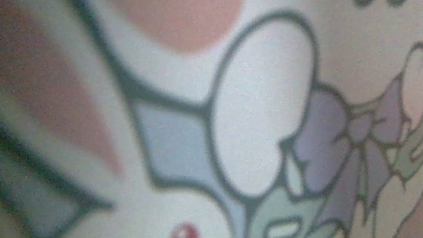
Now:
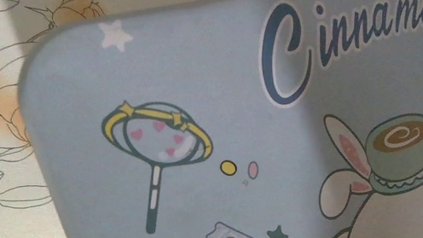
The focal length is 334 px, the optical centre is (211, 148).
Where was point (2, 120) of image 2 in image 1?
out of view
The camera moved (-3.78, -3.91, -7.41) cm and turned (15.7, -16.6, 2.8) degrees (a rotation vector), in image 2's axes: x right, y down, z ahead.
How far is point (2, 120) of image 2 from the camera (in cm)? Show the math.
Same point in image 1: out of view, so can't triangulate
Depth by eye ≈ 11.9 cm
